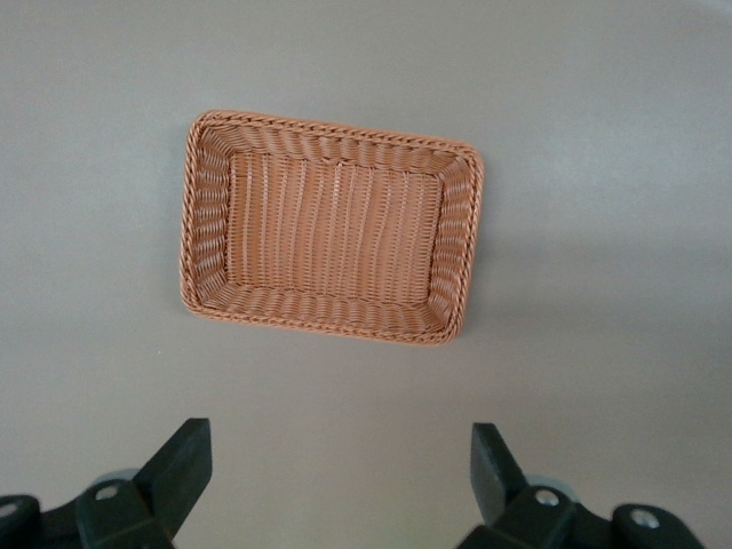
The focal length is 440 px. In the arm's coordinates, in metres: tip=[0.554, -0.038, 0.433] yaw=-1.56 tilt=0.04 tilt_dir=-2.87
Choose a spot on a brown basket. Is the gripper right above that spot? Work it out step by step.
Brown basket: pixel (324, 228)
Going straight down, the gripper lands at: (358, 285)
Error right in the image ≈ -0.042 m
Error up in the image ≈ 0.076 m
Image right, in the arm's axes = (cos(yaw), sin(yaw)) = (cos(-1.56), sin(-1.56)) = (0.011, -1.000)
Image up, in the arm's axes = (-sin(yaw), cos(yaw)) = (1.000, 0.011)
Move = error right * image right + error up * image up = -0.042 * (0.011, -1.000) + 0.076 * (1.000, 0.011) = (0.076, 0.043) m
Target = tip + move = (0.554, -0.038) + (0.076, 0.043) = (0.630, 0.005) m
Length of the move = sqrt(0.076^2 + 0.043^2) = 0.087 m
Lined up (within 0.02 m)? 0.087 >= 0.02, so no
